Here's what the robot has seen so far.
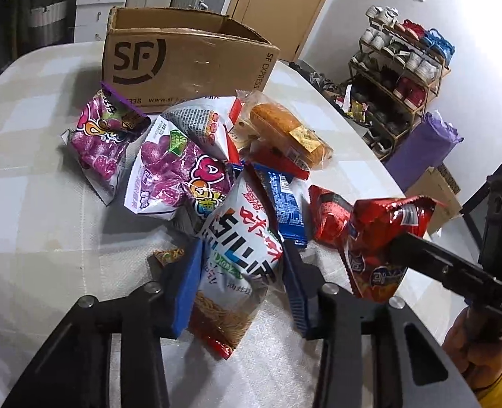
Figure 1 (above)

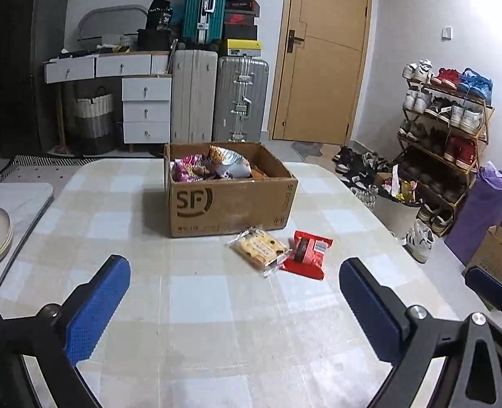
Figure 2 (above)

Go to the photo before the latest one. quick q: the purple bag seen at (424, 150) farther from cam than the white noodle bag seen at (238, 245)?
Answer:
Yes.
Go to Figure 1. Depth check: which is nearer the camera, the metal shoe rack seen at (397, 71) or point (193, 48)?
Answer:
Point (193, 48).
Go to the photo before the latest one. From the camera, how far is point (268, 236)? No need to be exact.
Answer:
11 cm.
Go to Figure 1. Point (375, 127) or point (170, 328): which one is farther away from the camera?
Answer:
Point (375, 127).
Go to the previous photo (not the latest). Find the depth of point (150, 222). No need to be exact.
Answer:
18 cm.
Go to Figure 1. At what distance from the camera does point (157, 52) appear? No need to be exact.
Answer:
19 cm.
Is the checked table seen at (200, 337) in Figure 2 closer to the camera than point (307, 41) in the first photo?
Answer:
Yes.
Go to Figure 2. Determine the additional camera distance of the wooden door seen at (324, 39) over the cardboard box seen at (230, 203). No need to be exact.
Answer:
191 cm.
